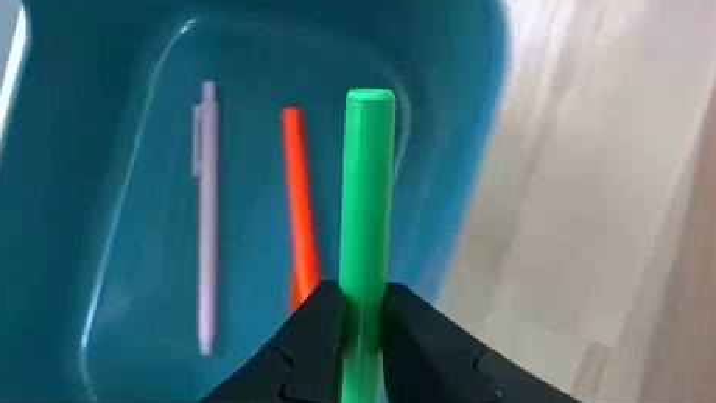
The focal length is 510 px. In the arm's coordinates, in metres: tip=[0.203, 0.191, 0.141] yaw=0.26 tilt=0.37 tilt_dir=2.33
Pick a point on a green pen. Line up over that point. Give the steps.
Green pen: pixel (366, 203)
Spot straight below the gripper: (398, 249)
Offset right in the image ≈ 0.001 m
Offset up in the image ≈ 0.023 m
Image right, in the arm's axes = (cos(yaw), sin(yaw)) = (cos(0.26), sin(0.26)) = (0.966, 0.257)
Image up, in the arm's axes = (-sin(yaw), cos(yaw)) = (-0.257, 0.966)
Move = offset right × image right + offset up × image up = 0.001 × (0.966, 0.257) + 0.023 × (-0.257, 0.966) = (-0.005, 0.022) m
New position = tip + move = (0.203, 0.191) + (-0.005, 0.022) = (0.198, 0.213) m
Distance to move = √((-0.005)² + 0.022²) = 0.023 m
Lined up already (within 0.02 m)? 0.023 ≥ 0.02, so no
